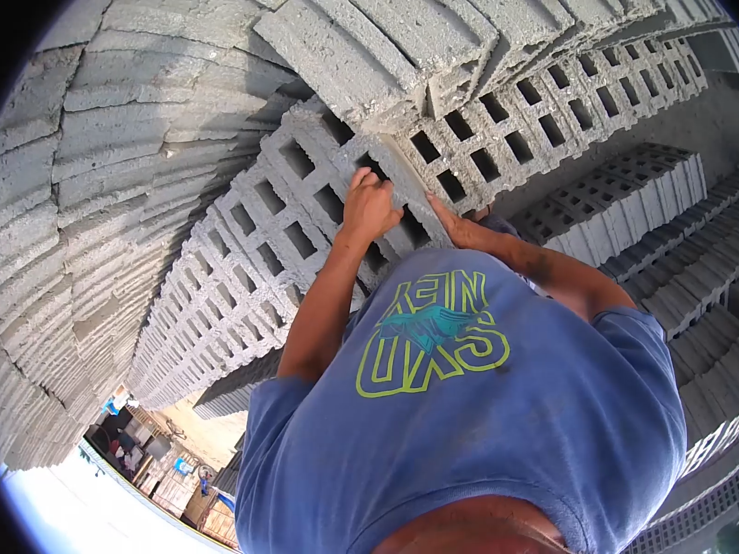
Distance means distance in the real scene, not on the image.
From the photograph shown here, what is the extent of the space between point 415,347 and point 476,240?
31.6 centimetres

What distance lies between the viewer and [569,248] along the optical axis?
0.78 meters

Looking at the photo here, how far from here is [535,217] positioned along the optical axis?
3.304 feet

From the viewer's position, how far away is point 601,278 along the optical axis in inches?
11.52

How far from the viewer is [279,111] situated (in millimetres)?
563

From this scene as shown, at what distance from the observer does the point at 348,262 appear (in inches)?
16.86

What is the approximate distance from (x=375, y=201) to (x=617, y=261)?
1.17 m

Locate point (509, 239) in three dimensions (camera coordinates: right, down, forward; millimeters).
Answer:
(236, -67, 440)

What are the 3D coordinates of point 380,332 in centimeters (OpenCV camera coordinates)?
(1.0, 5.1, 25.9)

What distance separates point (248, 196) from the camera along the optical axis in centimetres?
55.6

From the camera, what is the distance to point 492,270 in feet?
1.16

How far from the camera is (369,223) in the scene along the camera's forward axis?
1.452ft

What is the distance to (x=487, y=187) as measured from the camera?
0.60m

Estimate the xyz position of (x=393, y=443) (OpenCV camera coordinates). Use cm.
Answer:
(1.3, 10.3, 15.3)

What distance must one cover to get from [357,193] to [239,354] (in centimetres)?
65.3

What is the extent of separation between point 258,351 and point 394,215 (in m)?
0.57

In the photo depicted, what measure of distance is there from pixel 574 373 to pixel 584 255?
2.897ft

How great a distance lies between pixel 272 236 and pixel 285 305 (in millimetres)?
172
